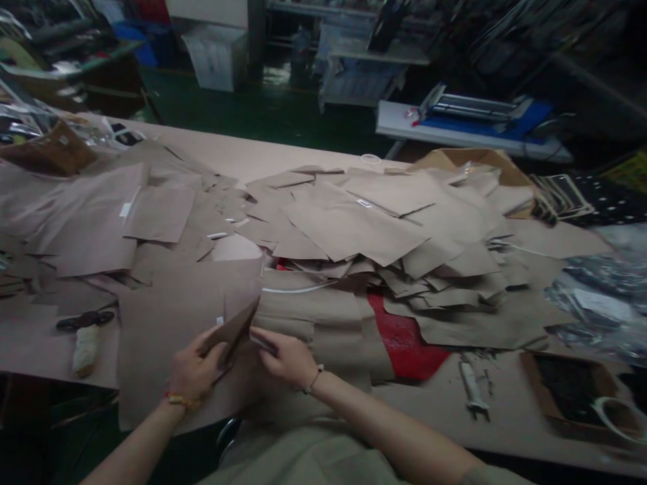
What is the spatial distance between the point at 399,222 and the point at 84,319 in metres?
0.85

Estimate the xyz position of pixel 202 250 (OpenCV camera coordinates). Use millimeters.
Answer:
(-358, 30, 580)

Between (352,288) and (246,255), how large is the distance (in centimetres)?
31.6

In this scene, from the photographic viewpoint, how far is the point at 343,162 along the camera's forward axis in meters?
1.00

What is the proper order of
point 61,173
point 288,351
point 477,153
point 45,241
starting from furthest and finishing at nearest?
point 477,153 > point 61,173 > point 45,241 > point 288,351

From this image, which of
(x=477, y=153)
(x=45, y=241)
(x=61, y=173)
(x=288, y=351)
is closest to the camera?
(x=288, y=351)

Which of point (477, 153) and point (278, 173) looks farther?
point (477, 153)

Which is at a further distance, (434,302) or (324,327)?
(434,302)

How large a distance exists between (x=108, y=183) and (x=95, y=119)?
25.30 inches

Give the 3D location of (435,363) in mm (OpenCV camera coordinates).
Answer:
(252, 380, 572)

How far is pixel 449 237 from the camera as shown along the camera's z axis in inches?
25.38

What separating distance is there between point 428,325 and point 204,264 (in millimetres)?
624

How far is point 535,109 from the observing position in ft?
5.00

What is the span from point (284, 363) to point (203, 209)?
571 millimetres

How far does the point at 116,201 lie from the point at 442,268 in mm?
937

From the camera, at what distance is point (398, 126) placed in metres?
1.50

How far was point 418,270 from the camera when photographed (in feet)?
2.02

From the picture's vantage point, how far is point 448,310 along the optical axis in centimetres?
61.3

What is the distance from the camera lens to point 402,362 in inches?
21.52

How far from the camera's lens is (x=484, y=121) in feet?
5.33

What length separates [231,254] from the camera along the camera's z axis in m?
0.61

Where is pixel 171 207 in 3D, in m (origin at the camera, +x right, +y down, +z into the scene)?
(-0.443, -0.138, 0.560)
